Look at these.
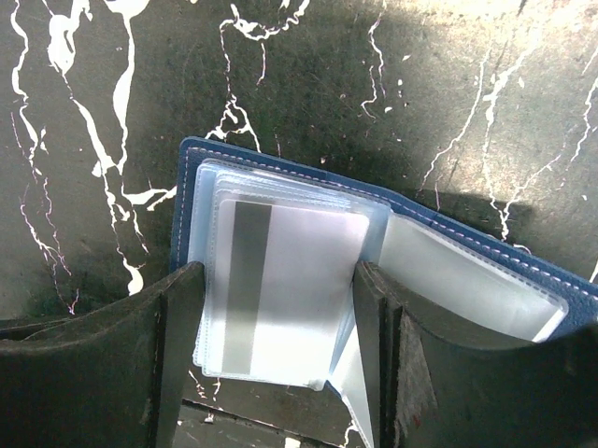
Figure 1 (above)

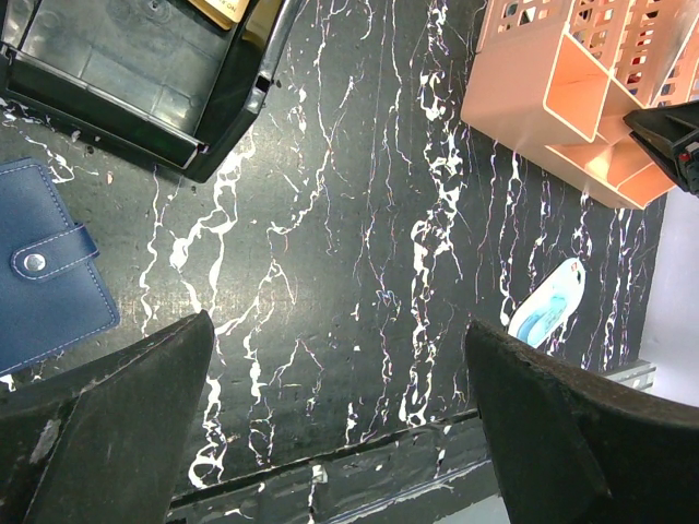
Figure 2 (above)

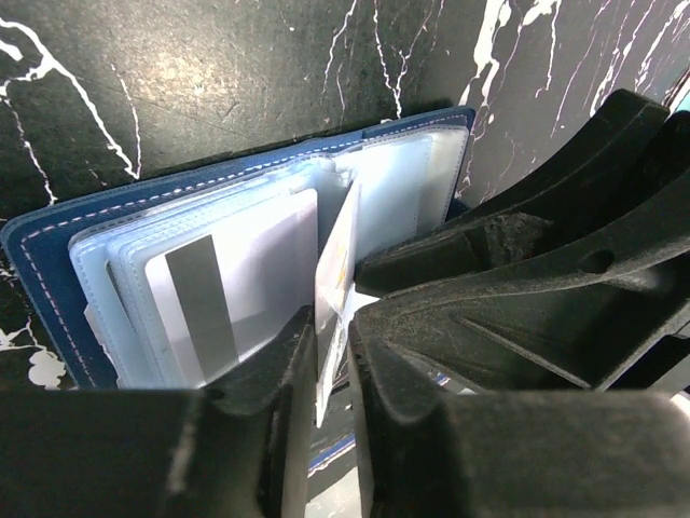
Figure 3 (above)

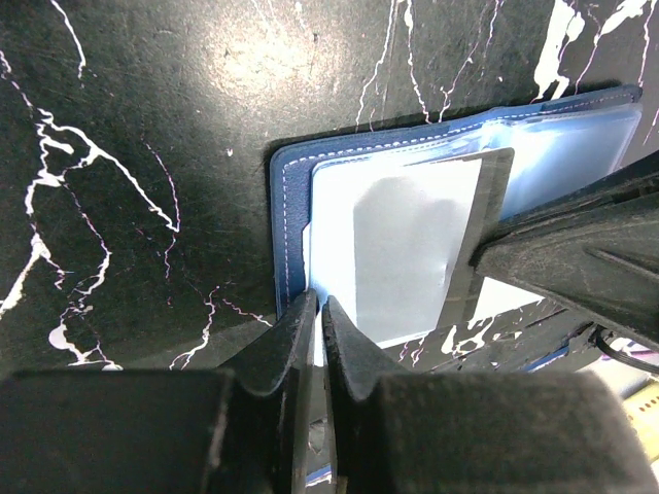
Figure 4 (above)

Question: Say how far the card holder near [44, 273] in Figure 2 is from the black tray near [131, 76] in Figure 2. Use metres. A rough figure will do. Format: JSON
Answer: {"estimate_m": 0.13}

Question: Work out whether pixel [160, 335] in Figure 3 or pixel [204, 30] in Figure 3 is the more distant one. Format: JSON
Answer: {"estimate": "pixel [160, 335] in Figure 3"}

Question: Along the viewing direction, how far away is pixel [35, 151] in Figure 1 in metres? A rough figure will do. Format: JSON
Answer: {"estimate_m": 0.16}

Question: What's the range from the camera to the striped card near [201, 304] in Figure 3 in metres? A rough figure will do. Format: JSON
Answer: {"estimate_m": 0.12}

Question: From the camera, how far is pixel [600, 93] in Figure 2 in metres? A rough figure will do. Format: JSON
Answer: {"estimate_m": 0.38}

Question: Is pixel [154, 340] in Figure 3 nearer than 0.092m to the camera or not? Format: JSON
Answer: {"estimate": false}

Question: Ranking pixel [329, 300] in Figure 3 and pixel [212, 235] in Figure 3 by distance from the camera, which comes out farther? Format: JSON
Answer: {"estimate": "pixel [329, 300] in Figure 3"}

